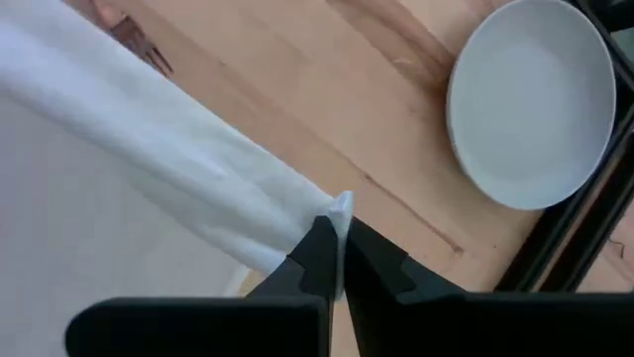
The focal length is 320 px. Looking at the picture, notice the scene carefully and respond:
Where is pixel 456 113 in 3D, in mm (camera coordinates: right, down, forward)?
(128, -58, 293)

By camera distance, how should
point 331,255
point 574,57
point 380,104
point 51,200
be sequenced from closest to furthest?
point 331,255 < point 51,200 < point 380,104 < point 574,57

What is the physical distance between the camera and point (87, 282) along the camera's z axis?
241 mm

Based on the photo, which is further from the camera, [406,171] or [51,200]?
[406,171]

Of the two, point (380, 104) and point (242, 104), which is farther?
point (380, 104)

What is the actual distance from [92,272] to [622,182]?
531mm

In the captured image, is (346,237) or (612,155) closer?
(346,237)

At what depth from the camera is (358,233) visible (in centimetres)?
8.9

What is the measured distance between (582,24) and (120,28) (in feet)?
1.333

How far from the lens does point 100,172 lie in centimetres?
23.6

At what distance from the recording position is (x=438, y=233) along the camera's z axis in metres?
0.318

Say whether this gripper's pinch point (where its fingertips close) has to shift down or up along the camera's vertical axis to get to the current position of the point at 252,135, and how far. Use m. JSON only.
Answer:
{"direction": "up", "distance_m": 0.053}

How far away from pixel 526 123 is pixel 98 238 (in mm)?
402

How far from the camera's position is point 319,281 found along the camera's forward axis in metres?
0.064

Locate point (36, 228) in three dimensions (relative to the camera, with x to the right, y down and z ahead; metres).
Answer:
(-0.201, 0.037, 0.228)

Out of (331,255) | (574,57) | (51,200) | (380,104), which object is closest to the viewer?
(331,255)

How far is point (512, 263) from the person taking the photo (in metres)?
0.345

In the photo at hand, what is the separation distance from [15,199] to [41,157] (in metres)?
0.034

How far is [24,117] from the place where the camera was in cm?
21.9

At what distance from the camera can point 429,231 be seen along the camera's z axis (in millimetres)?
315

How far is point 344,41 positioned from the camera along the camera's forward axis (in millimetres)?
274

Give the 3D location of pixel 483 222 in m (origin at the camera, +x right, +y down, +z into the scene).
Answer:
(0.173, 0.046, 0.331)

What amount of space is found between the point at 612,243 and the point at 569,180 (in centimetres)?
13.0

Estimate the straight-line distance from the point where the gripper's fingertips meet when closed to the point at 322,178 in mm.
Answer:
173

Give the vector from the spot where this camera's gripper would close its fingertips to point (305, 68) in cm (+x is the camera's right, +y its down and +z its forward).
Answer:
(-1.9, -10.9, 15.8)

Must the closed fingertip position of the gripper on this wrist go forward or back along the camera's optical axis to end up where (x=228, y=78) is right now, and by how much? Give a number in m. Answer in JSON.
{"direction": "forward", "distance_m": 0.143}

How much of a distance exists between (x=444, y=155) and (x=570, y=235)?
185mm
